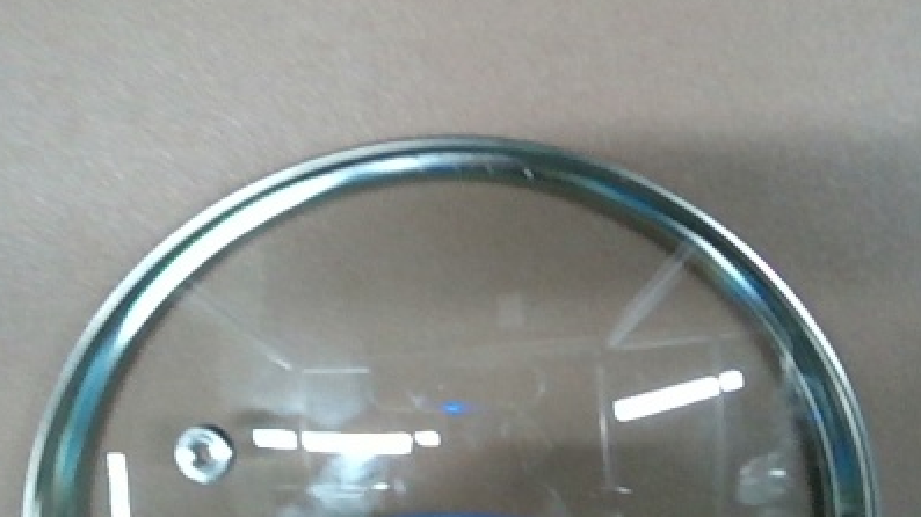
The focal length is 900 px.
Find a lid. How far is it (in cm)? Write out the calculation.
Location: (425, 328)
Edge pixels: (28, 506), (873, 506)
Span in pixels = 873 - 28 = 845 px
Physical span ≈ 17.4 cm
Depth = focal length * physical span / span in pixels = 900 * 17.4 / 845 = 18.5 cm
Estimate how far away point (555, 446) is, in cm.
18.6
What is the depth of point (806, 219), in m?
0.182
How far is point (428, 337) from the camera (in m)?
0.182
